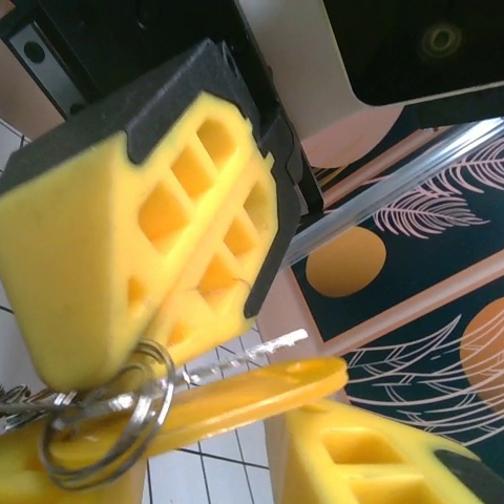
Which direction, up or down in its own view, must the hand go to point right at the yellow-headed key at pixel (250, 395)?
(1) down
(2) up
(2)
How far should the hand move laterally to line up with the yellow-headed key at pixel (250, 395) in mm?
Right: 7 mm.
